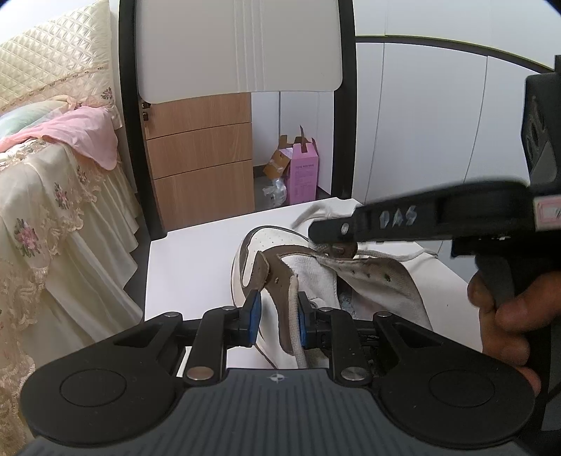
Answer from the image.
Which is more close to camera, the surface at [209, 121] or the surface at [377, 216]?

the surface at [377, 216]

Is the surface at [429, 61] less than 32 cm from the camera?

no

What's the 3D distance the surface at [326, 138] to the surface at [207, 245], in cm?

85.2 cm

